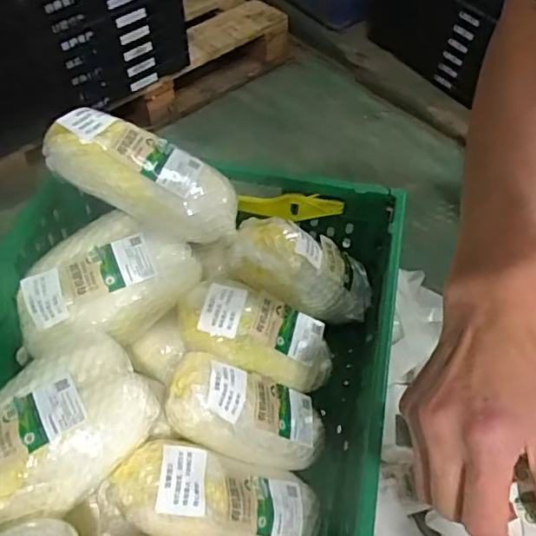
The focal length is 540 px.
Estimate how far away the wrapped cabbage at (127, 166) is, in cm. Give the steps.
Opposite edges: (50, 125), (236, 225)
Physical size ≈ 22.3 cm
Apparent size = √((236 − 50)² + (225 − 125)²) = 211 px
Depth = focal length × physical size / apparent size = 540 × 22.3 / 211 = 57.1 cm
